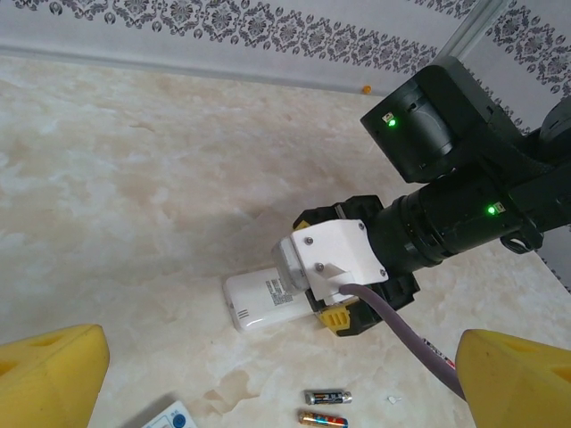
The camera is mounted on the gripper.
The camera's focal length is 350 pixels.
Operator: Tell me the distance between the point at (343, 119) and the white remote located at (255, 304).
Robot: around 0.414 metres
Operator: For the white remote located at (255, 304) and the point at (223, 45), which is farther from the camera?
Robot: the point at (223, 45)
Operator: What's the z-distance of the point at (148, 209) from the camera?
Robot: around 0.355 metres
